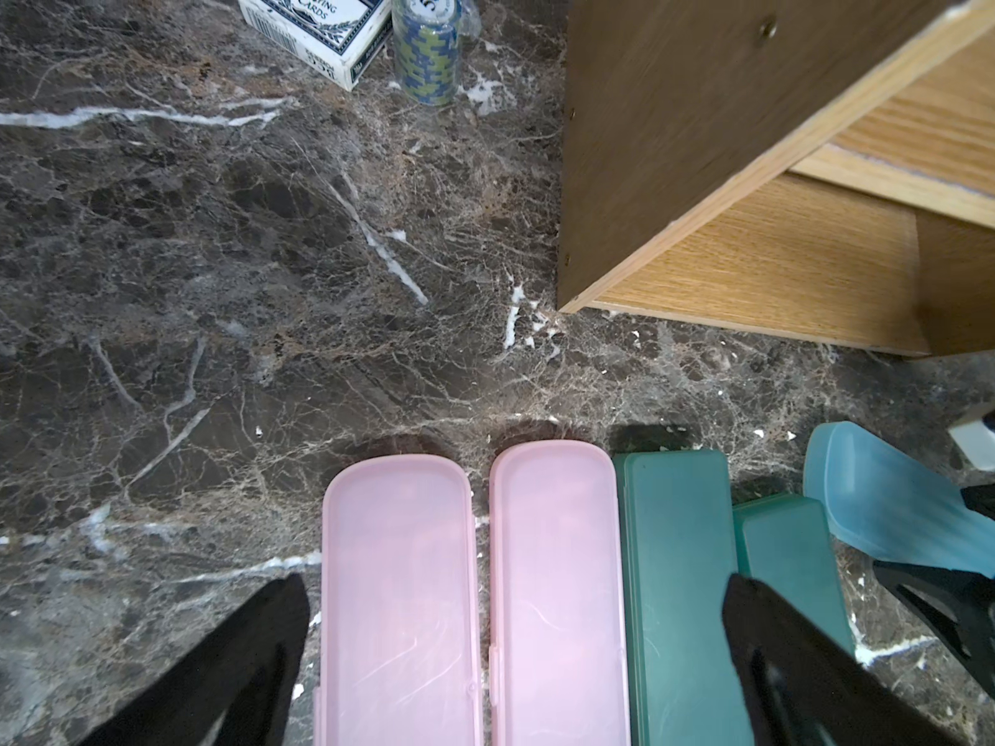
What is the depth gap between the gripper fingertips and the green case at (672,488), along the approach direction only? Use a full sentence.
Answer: Only counting the approach direction, the green case at (672,488) is forward of the fingertip plane by 5.1 inches.
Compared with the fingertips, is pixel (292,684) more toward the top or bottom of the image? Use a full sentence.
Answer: Pixel (292,684) is closer to the bottom edge than the fingertips.
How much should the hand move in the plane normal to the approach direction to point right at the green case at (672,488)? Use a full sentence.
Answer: The sideways and vertical offset from the gripper's axis to the green case at (672,488) is 3.5 inches right and 3.4 inches down.
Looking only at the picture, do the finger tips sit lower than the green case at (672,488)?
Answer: Yes.
